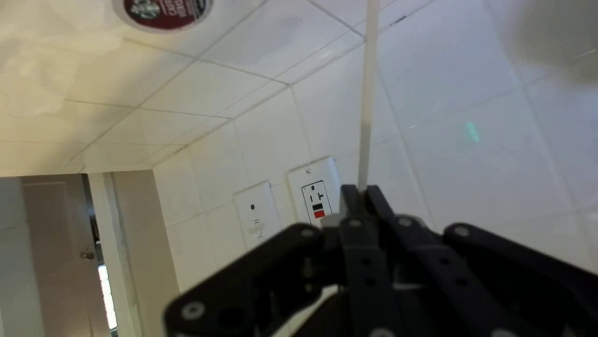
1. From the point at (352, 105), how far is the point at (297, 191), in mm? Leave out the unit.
126
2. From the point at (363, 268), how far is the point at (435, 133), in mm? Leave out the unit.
280
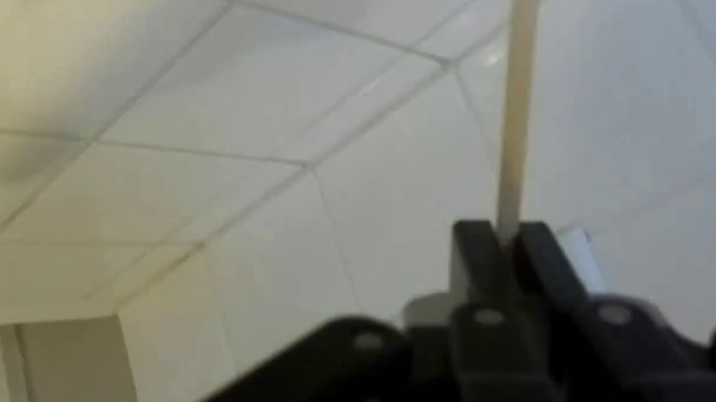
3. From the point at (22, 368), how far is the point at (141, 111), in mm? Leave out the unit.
445
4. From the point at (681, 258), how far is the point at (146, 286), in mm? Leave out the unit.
386
